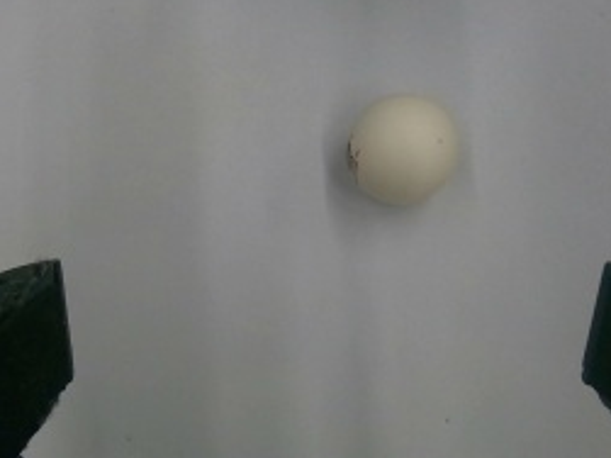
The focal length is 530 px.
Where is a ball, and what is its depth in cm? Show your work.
Position in the image: (402, 149)
Edge pixels: (346, 151), (458, 151)
Size in the image = 458 − 346 = 112 px
Real size ≈ 3.9 cm
Distance = focal length × real size / size in the image = 530 × 3.9 / 112 = 18.5 cm
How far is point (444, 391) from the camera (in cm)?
20.4
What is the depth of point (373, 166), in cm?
18.6
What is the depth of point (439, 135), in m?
0.180
